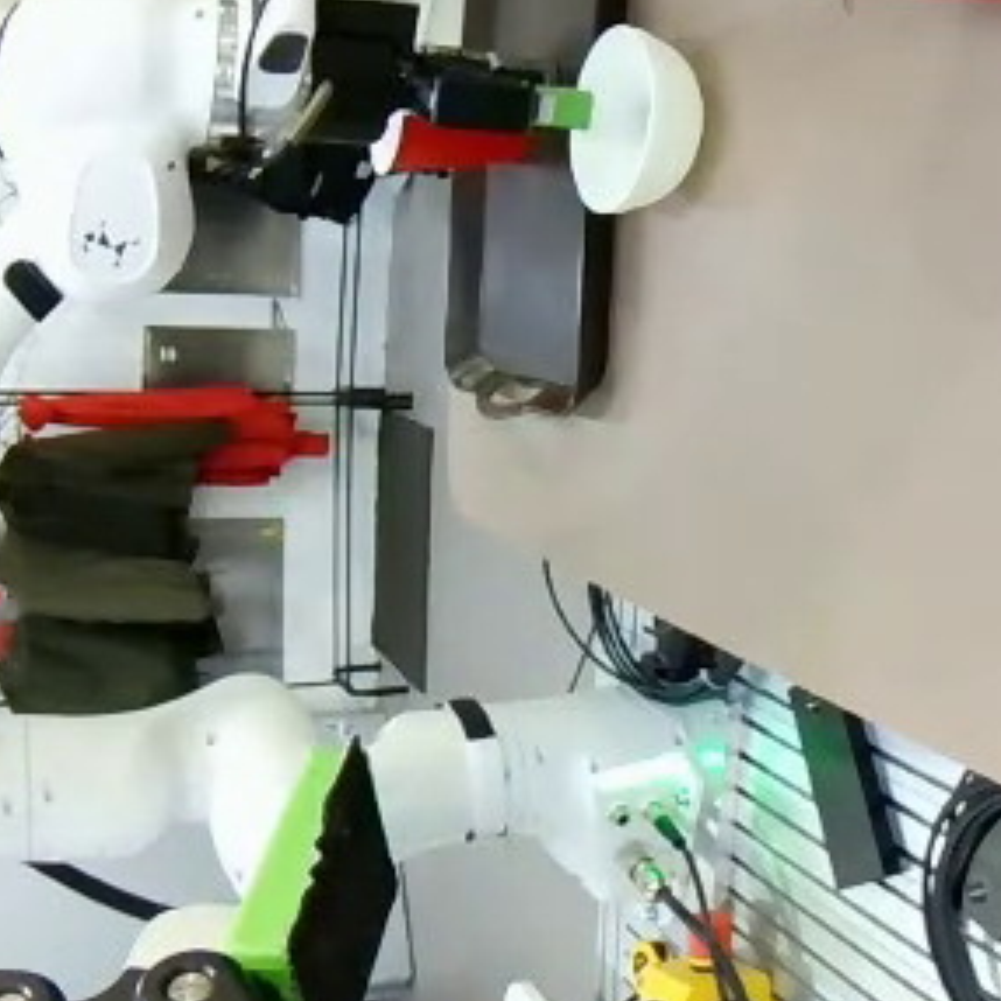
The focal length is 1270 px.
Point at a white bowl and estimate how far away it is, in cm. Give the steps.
Pixel: (638, 145)
Edges: (637, 29), (637, 208)
Span in the image = 208 - 29 = 179 px
True span ≈ 10.3 cm
Distance = focal length · true span / span in the image = 1270 · 10.3 / 179 = 73.1 cm
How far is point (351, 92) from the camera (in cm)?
66.5
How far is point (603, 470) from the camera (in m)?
0.860
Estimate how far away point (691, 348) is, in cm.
75.6
